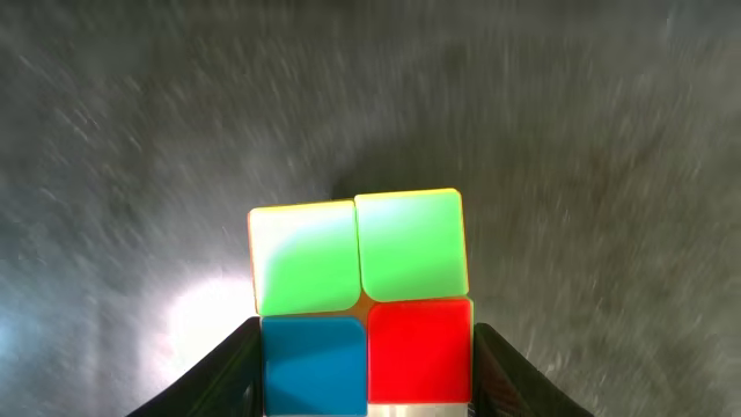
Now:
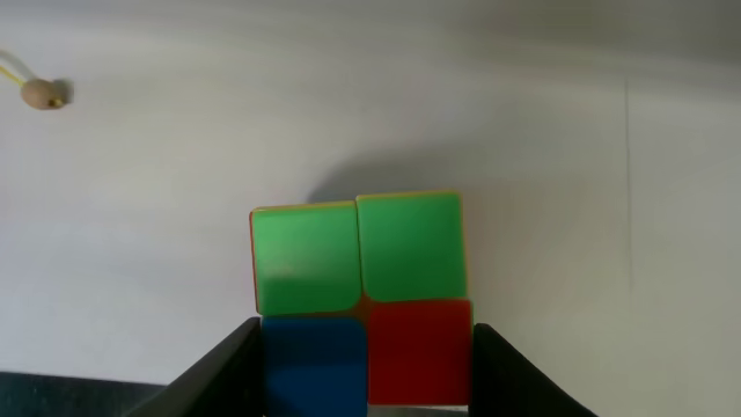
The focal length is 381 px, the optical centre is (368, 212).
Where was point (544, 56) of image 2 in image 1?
out of view
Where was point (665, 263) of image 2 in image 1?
out of view
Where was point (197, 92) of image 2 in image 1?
out of view
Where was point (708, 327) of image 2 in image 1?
out of view
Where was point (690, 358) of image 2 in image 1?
out of view
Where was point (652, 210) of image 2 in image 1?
out of view
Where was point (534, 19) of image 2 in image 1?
out of view
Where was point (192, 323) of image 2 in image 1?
out of view
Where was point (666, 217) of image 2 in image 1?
out of view
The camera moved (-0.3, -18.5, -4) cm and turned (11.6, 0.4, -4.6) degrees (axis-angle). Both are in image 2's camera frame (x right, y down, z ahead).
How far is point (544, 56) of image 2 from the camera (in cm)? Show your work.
Same point in image 1: out of view, so can't triangulate
Depth ≈ 18.5 cm
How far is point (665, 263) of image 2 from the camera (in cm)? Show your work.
Same point in image 1: out of view, so can't triangulate
Depth ≈ 17.3 cm
